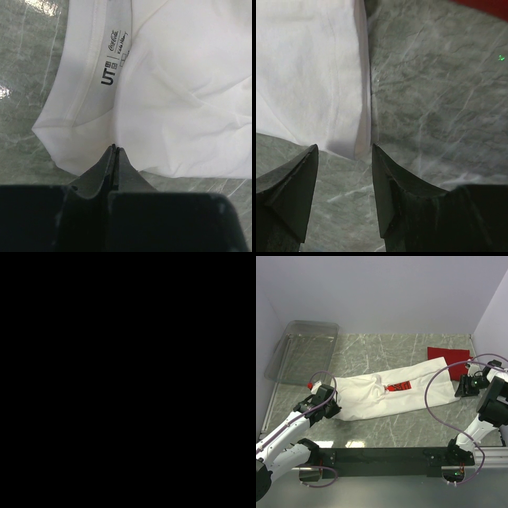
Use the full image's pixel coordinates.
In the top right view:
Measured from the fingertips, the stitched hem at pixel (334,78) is 2 inches away.
